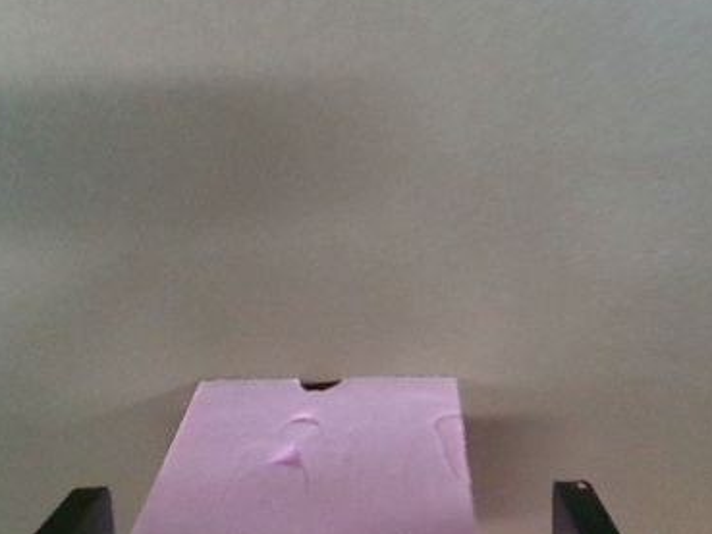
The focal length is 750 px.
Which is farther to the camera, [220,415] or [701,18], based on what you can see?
[220,415]

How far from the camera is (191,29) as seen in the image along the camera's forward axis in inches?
6.04

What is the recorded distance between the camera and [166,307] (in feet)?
0.581

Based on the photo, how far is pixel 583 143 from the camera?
6.24 inches

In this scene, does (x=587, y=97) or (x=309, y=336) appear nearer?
(x=587, y=97)

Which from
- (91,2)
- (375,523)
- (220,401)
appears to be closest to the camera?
(375,523)

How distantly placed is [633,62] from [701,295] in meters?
0.057

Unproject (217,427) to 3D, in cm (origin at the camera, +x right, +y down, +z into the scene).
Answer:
(-3.0, 3.4, 16.4)

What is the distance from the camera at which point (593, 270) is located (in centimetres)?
16.9

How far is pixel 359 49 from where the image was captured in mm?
153

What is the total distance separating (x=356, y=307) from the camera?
0.575 feet

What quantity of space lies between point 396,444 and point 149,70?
0.307 ft

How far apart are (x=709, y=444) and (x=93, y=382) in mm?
153

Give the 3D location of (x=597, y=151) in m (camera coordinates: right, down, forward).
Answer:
(0.052, -0.025, 0.159)

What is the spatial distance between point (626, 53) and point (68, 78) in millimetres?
118

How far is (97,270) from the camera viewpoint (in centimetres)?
17.5

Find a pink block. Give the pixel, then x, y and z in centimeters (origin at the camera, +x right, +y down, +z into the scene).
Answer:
[303, 500], at (-0.9, 4.2, 13.8)

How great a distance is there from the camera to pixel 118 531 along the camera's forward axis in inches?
7.94
